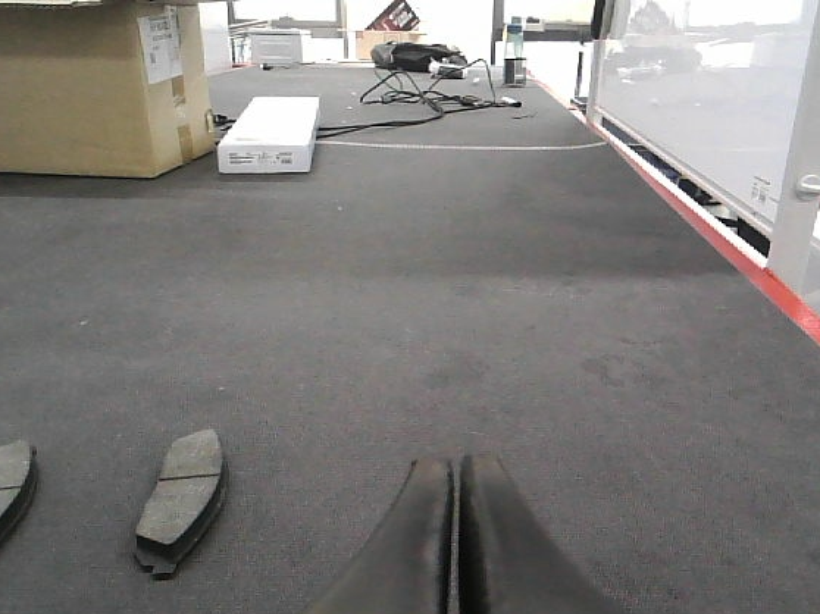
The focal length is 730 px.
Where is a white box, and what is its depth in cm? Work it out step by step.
Location: (271, 140)
Endpoints: (227, 135), (315, 135)
Apparent size = 315 − 227 = 88 px
Physical size ≈ 14.3 cm
Depth = focal length × physical size ÷ apparent size = 730 × 14.3 ÷ 88 = 118.6 cm
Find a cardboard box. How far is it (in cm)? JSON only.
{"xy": [94, 88], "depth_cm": 105.9}
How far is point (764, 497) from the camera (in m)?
0.415
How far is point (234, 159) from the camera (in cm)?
115.0
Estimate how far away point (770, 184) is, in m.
0.817
